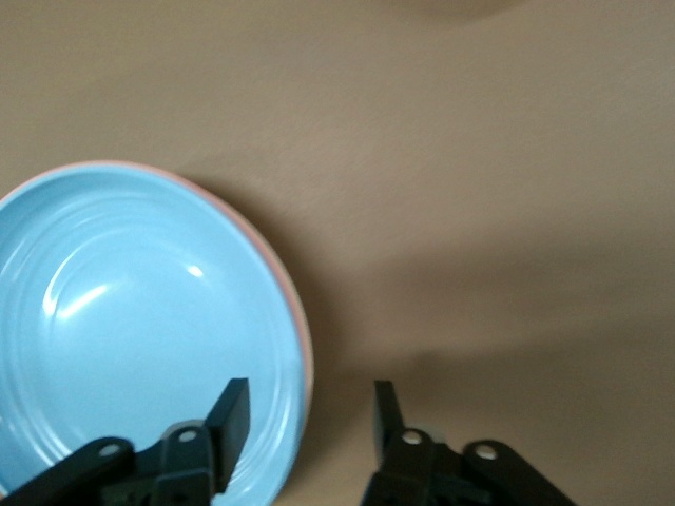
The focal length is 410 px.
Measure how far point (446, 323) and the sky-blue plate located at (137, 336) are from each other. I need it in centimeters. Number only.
17.5
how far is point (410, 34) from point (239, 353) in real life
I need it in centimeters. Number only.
18.9
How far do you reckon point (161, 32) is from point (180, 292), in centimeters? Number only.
14.6
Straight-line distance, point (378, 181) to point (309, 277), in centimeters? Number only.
6.3
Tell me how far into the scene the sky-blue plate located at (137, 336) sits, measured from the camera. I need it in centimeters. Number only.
23.6
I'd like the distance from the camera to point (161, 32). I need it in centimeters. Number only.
22.5
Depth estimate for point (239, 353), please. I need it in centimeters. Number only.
22.2
